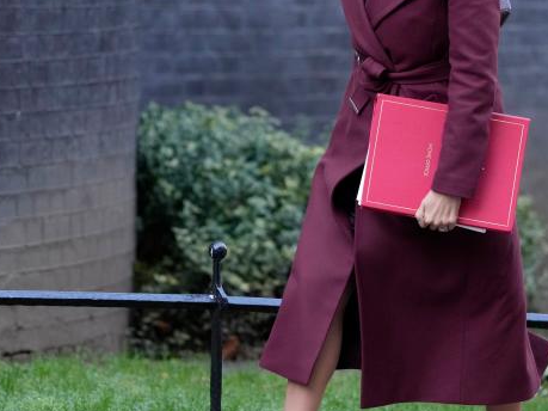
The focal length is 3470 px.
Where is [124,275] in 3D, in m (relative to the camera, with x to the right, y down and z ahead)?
(-0.73, 0.34, 16.96)

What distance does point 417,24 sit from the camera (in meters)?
9.34

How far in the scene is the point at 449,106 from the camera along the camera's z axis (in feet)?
30.0

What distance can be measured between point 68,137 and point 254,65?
14.1 ft

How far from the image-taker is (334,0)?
20.3m

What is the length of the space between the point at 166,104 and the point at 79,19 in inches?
154

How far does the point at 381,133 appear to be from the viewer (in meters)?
9.25

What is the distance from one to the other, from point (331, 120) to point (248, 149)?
237 cm

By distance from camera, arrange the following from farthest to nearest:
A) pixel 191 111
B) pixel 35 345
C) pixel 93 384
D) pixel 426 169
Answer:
pixel 191 111 → pixel 35 345 → pixel 93 384 → pixel 426 169

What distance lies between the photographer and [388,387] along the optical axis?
9.46 metres

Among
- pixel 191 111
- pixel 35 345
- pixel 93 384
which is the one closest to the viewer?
pixel 93 384

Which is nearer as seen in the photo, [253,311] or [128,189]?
[253,311]

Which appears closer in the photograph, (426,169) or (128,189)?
(426,169)

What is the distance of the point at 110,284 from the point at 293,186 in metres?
1.48

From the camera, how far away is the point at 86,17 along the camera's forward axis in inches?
626

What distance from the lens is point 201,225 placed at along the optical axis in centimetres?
1754

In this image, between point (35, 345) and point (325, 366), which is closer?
point (325, 366)

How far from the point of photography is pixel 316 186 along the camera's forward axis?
9664 millimetres

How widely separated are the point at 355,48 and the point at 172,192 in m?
7.82

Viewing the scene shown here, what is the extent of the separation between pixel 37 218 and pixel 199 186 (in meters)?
1.99

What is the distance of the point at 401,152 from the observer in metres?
9.20

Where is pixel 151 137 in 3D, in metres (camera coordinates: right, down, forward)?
(-0.64, -0.35, 17.98)

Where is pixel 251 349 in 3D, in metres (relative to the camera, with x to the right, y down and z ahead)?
(-0.11, 0.72, 17.46)
